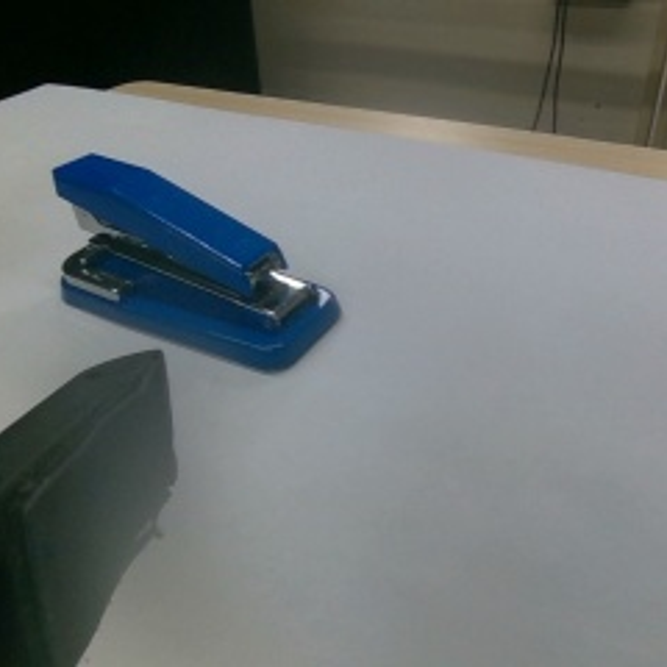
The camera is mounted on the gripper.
(1) Determine whether the blue stapler at x=176, y=270 is wider than 1.1 in. Write 1 for yes and 0 for no.
Solution: 1
(2) depth of the blue stapler at x=176, y=270
Solution: 10.1 in.
